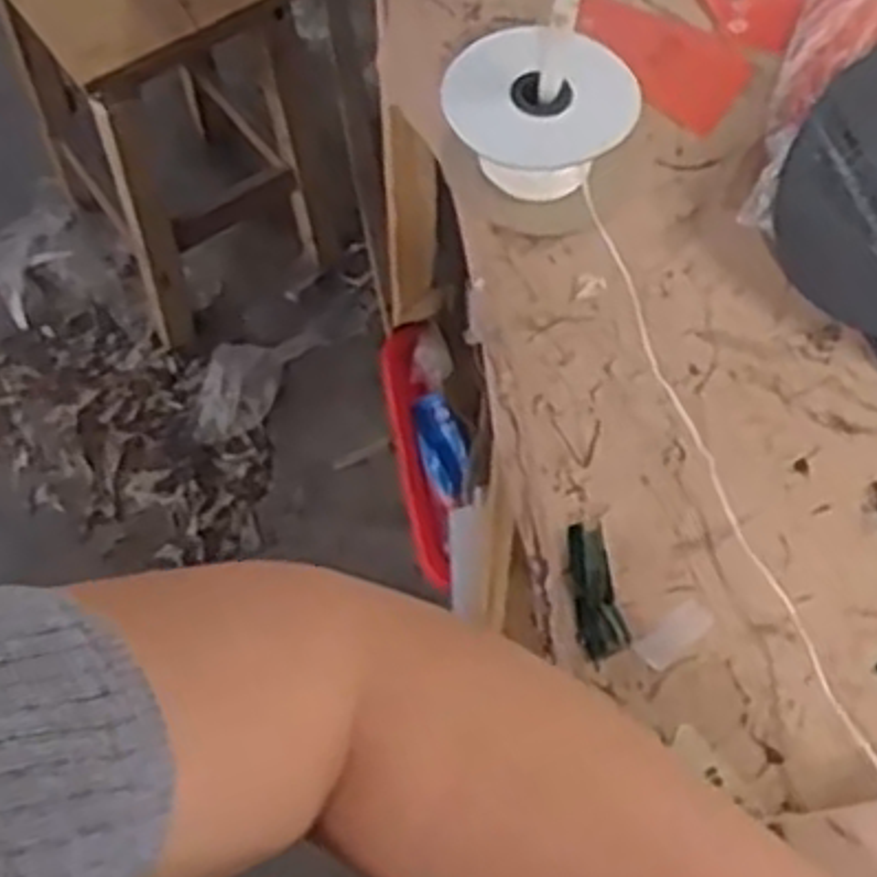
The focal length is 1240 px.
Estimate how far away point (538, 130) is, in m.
0.575
